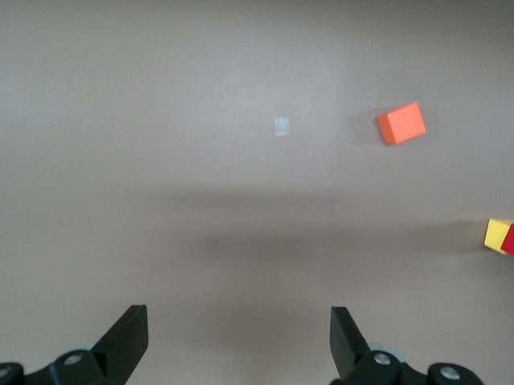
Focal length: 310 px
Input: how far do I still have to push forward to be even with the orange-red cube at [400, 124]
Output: Roughly 33.7 centimetres
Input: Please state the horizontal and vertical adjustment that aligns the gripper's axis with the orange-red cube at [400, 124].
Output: 23.1 centimetres right, 14.5 centimetres up
